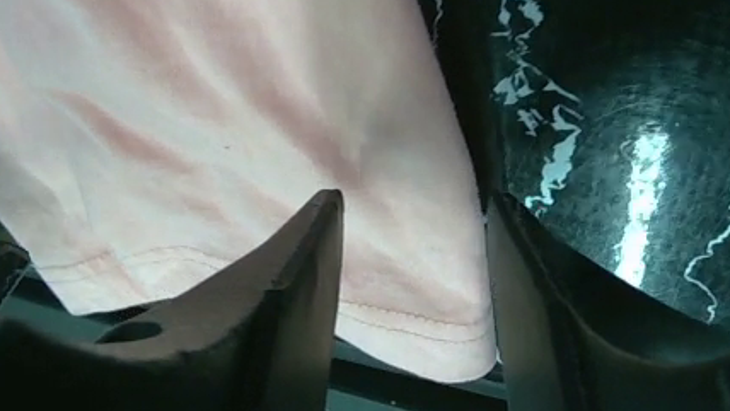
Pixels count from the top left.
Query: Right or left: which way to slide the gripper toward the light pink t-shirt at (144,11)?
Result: Left.
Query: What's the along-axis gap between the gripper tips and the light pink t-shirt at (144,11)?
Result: About 3.2 cm.
